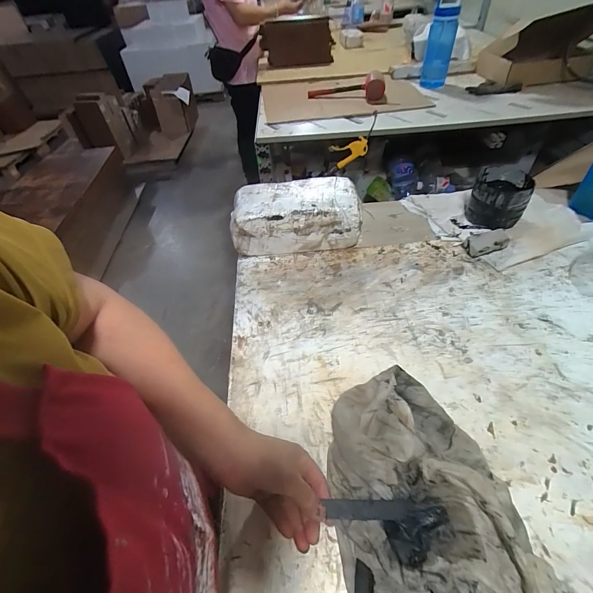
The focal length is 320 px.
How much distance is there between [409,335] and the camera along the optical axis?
496 millimetres

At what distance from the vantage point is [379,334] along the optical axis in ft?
1.644

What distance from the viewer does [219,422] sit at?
307 millimetres

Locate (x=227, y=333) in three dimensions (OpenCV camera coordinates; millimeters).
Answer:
(-380, 202, 1744)

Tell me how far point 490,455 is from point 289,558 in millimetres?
256

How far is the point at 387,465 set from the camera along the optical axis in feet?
1.148

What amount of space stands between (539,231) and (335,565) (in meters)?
0.664

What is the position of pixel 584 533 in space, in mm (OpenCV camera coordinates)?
(294, 242, 324)

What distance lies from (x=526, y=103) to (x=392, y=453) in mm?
1446

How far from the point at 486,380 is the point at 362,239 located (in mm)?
366

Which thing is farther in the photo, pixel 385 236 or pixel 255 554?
pixel 385 236

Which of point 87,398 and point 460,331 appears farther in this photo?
point 460,331

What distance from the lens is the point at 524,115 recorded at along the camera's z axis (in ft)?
3.781

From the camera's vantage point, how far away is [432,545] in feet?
1.038

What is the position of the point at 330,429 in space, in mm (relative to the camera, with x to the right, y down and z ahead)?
(43, 170, 406)

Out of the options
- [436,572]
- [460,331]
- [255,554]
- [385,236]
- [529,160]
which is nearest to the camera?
[436,572]

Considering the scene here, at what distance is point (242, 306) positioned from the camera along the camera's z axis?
0.553m

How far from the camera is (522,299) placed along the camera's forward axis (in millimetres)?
531

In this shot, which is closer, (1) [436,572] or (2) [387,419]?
(1) [436,572]

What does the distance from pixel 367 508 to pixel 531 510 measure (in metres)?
0.177

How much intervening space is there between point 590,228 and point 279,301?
63.4cm

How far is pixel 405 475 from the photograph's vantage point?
0.341m

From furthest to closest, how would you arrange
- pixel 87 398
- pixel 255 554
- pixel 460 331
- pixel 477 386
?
pixel 460 331 → pixel 477 386 → pixel 255 554 → pixel 87 398
